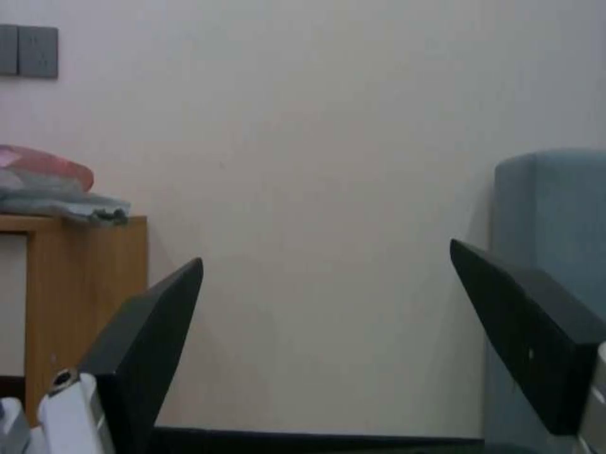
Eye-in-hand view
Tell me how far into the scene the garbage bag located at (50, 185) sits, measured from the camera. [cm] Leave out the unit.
50.2
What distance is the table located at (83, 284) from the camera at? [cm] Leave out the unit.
51.0
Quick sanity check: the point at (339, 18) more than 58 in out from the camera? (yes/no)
no
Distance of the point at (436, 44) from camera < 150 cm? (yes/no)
yes
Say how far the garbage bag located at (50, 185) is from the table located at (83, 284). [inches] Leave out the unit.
5.2
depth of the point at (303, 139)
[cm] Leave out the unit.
74.5
